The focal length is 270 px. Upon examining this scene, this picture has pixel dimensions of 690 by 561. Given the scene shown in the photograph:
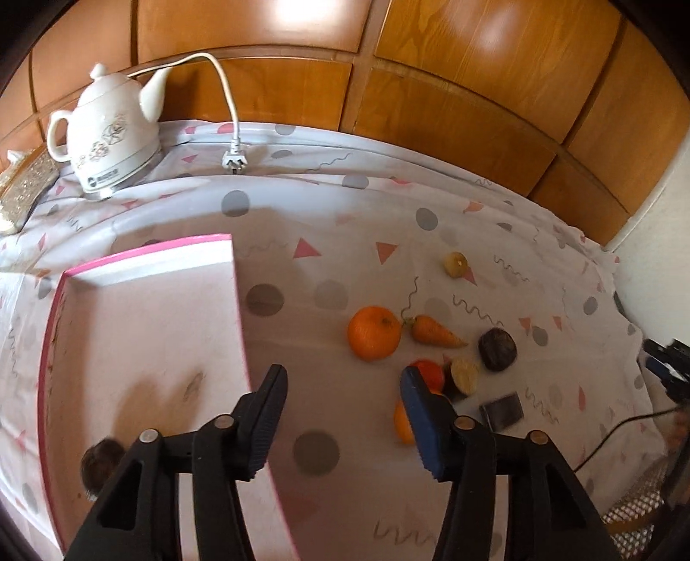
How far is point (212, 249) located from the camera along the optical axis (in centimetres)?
20.2

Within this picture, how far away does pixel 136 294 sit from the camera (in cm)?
18.0

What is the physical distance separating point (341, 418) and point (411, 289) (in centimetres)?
14.0

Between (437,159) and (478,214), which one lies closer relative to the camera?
(478,214)

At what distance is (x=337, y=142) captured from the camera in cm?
34.8

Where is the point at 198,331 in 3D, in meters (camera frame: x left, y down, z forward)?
(0.109, 0.023, 0.178)

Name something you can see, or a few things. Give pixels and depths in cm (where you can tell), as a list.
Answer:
- pink-rimmed tray (147, 266): 18.8 cm
- small yellow fruit (455, 263): 26.5 cm
- dark round fruit (497, 348): 21.3 cm
- gold tissue box (25, 190)
- dark block (502, 410): 17.1 cm
- white kettle (110, 137)

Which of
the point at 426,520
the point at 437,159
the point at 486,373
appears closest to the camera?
the point at 426,520

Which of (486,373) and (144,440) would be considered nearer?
(144,440)

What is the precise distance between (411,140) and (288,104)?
7.97 inches

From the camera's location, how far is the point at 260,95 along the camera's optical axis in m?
0.299

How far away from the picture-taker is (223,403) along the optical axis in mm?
156

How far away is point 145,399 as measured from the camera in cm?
14.1

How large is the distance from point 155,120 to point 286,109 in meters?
0.202

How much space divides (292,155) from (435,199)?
0.207 m

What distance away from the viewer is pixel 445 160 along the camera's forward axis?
38.4 cm

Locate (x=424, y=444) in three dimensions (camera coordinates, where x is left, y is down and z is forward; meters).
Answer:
(-0.025, 0.044, 0.070)

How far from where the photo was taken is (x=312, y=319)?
0.209 meters
